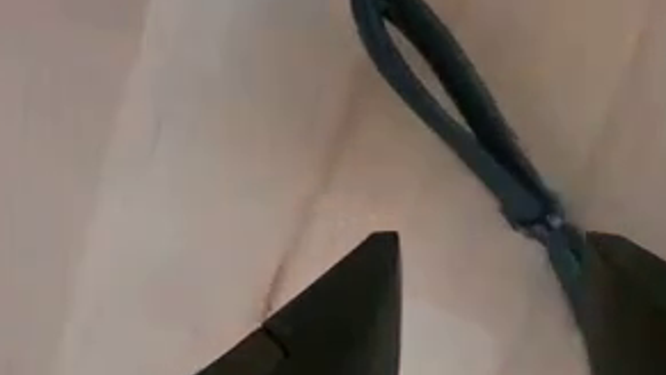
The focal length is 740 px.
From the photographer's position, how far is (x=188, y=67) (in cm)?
14.7

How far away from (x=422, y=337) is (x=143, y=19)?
86 mm

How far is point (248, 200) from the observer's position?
0.154m

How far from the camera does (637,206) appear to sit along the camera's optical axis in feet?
0.472

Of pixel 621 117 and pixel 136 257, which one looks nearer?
pixel 621 117

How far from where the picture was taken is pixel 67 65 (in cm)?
15.0

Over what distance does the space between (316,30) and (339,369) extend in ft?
0.277

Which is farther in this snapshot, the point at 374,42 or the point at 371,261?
the point at 374,42

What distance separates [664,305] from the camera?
7.6 centimetres

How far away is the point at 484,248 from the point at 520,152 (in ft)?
0.074

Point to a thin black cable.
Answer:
(445, 90)

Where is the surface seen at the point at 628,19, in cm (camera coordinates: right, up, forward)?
(5.6, 3.2, 13.3)

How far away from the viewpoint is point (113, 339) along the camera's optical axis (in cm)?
16.9

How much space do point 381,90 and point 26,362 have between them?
99 millimetres

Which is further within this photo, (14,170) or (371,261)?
(14,170)

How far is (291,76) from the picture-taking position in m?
0.145

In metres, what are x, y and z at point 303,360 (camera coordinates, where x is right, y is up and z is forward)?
(-0.002, -0.016, 0.071)

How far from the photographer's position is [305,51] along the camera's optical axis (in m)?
0.143
